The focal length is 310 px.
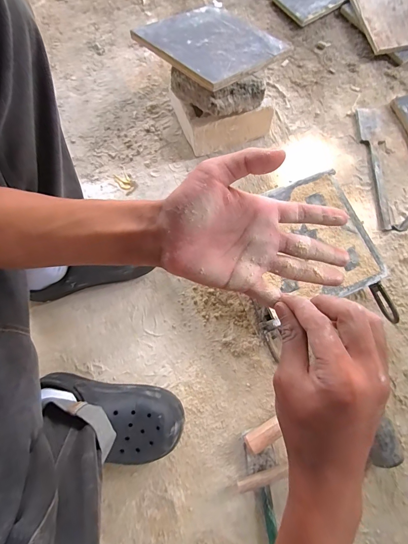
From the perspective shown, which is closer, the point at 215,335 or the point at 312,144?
the point at 215,335

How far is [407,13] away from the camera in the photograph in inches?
30.47

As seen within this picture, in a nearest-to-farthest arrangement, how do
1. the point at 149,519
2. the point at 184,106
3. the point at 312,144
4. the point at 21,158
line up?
the point at 21,158 < the point at 149,519 < the point at 184,106 < the point at 312,144

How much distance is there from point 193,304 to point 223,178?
439mm

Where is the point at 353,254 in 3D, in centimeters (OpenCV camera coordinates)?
(26.8, -3.3, 53.4)

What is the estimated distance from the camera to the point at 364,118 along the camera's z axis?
2.370 feet

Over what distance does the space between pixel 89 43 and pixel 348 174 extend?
774 millimetres

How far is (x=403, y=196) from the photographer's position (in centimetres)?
69.7

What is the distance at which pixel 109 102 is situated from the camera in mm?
764

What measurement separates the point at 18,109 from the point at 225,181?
26.4 cm

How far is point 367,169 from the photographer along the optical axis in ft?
2.327

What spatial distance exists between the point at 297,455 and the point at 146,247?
0.616 feet

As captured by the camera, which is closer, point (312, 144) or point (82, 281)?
point (82, 281)

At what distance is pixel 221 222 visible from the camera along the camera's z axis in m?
0.250

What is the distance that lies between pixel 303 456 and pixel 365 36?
105.3 cm

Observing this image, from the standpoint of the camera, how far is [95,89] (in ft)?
2.543

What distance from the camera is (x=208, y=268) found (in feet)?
0.831

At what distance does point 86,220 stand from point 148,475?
1.661ft

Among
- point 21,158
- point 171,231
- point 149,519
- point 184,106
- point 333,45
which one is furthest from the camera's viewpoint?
point 333,45

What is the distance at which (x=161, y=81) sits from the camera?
30.68 inches

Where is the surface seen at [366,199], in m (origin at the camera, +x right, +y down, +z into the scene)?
(0.385, -0.173, 0.696)

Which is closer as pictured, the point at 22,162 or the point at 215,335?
the point at 22,162

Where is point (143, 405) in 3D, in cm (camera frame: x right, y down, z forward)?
(-9.7, 21.8, 53.4)
